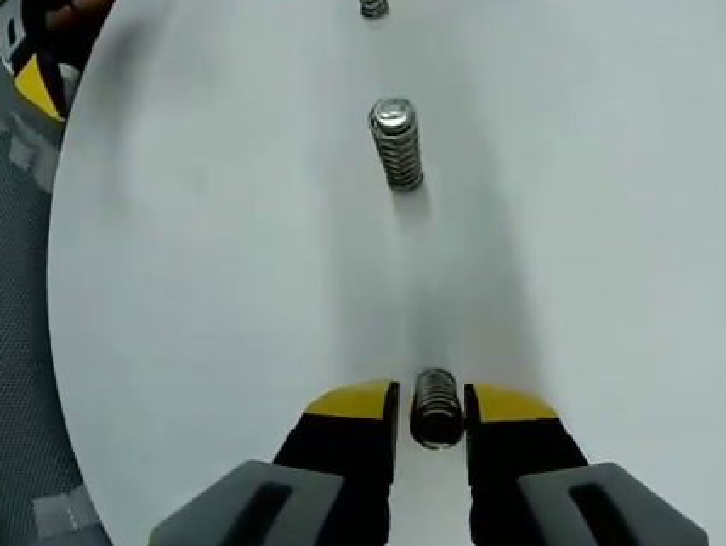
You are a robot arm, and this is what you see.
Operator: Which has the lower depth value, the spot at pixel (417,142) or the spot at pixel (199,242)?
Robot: the spot at pixel (417,142)
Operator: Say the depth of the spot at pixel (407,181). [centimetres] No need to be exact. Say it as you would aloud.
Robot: fifteen centimetres
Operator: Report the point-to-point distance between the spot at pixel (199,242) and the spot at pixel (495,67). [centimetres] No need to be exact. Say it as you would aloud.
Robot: eighteen centimetres
